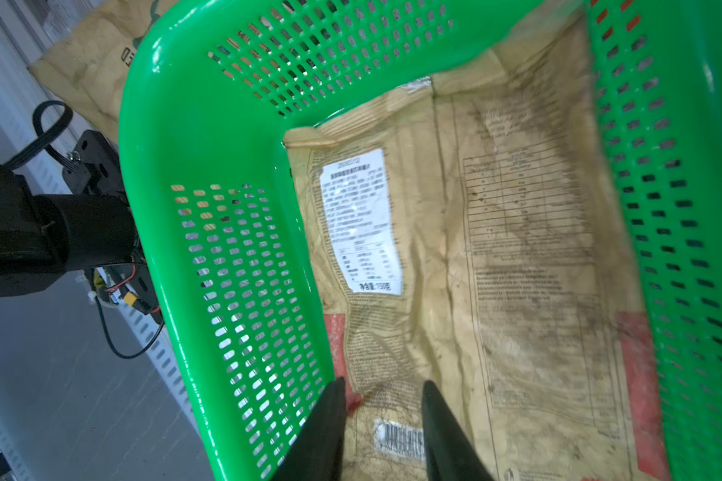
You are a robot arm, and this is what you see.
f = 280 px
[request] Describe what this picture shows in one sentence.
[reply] A robot gripper's view looks down into a green plastic basket holding a brown package with a white printed label and red patches.
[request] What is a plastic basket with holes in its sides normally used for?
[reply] It is normally used for holding and carrying things.
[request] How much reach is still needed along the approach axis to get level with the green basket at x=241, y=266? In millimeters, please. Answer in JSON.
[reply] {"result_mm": 97}
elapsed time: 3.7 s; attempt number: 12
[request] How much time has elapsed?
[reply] The elapsed time is 3.7 s.
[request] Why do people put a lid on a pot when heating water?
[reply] A lid keeps the heat in, so the water boils sooner.
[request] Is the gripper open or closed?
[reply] It is open.
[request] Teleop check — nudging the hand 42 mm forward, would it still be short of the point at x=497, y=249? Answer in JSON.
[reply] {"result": true}
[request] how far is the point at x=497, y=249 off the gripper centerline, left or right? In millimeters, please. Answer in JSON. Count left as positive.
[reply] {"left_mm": -68}
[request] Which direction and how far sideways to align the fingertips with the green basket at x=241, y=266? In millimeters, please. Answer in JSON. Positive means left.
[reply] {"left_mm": 98}
